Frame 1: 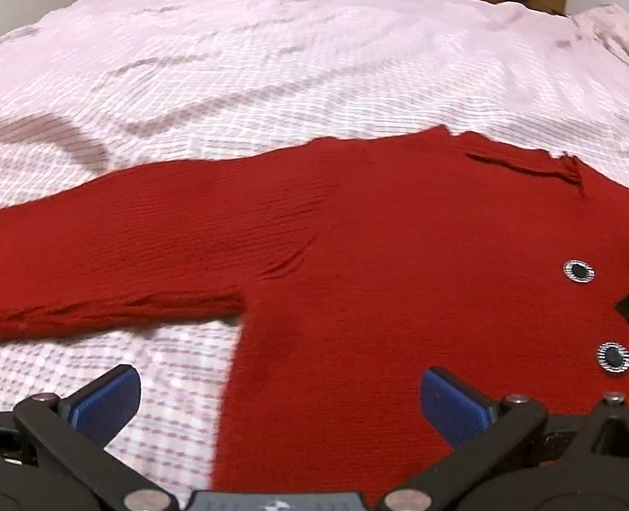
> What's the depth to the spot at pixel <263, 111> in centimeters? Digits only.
39.7
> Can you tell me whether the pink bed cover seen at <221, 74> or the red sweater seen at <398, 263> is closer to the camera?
red sweater
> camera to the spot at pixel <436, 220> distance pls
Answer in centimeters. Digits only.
29.5
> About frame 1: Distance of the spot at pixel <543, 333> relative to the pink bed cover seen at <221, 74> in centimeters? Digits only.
41.8
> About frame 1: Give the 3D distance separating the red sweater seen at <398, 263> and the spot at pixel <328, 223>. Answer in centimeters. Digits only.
5.2
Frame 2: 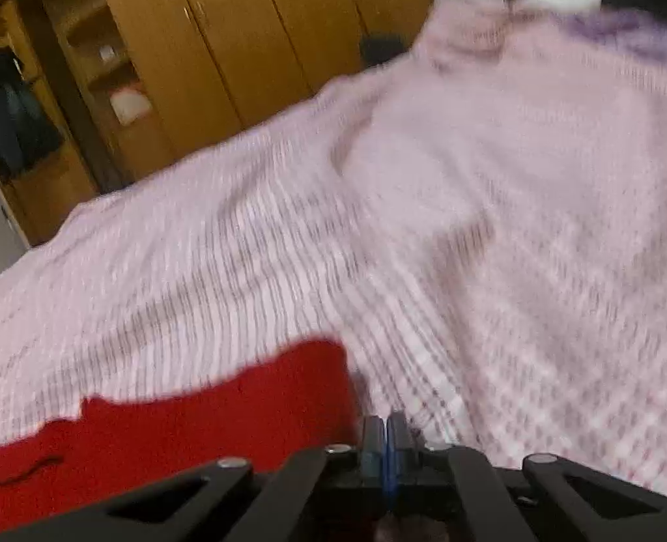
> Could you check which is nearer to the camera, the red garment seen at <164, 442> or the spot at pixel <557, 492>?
spot at pixel <557, 492>
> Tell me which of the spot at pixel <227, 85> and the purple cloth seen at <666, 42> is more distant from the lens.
spot at pixel <227, 85>
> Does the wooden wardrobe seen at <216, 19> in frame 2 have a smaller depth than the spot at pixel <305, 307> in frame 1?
no
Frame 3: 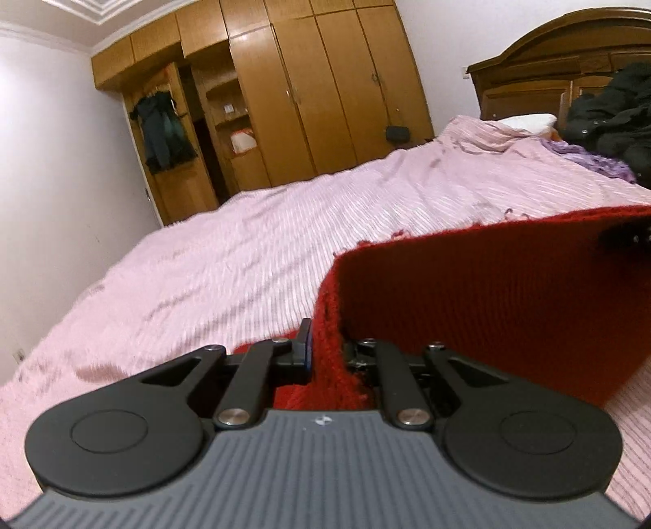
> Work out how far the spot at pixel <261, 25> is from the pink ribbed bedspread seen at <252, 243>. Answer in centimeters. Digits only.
249.8
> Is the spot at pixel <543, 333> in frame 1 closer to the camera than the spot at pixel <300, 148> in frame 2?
yes
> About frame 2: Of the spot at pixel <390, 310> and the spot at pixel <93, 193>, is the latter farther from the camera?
yes
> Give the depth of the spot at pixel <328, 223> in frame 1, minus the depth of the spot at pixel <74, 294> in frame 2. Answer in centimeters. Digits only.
-26.5
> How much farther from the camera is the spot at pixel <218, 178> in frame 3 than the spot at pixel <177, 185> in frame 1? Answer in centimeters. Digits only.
277.0
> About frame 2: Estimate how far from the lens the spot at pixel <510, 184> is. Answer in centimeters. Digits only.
29.8
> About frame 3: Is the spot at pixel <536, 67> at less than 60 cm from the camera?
no
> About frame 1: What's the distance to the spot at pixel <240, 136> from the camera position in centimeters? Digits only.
36.0
